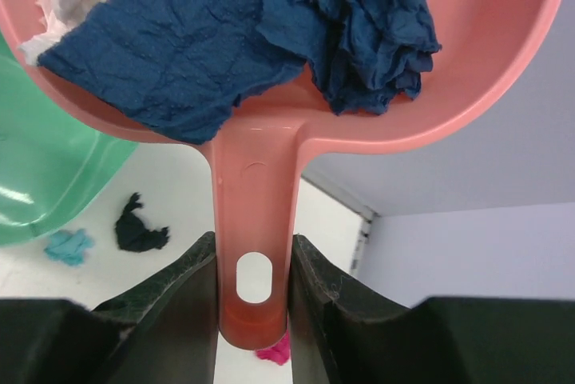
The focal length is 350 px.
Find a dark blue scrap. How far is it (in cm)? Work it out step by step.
Position in the image: (172, 59)
Edges: (53, 72), (419, 72)
Span in the image = 419 - 53 = 366 px
True span ≈ 10.4 cm
Distance from the camera = focal length * true span / span in the image = 350 * 10.4 / 366 = 9.9 cm
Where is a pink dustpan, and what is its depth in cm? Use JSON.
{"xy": [283, 130], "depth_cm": 10.6}
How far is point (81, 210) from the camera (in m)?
0.405
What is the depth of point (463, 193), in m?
0.507
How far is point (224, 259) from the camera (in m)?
0.120
